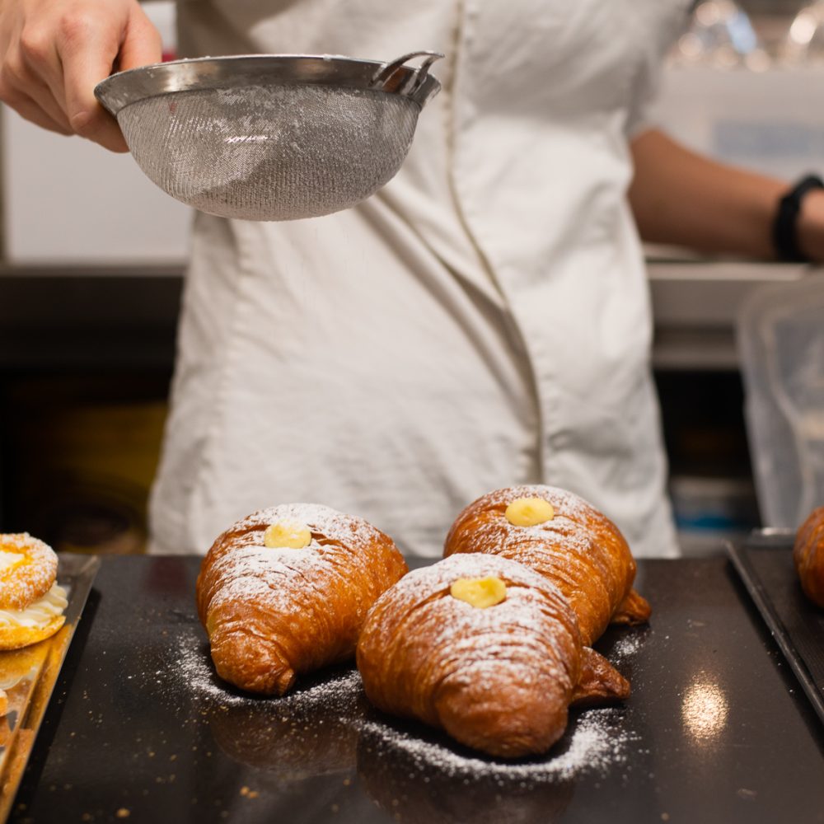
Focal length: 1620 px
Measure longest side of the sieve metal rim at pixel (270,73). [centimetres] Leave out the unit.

14.7

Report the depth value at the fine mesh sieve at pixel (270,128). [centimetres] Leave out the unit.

72.6

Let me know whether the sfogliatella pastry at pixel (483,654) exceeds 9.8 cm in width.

No.

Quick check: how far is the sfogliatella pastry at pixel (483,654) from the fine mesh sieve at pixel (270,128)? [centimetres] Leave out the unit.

25.2

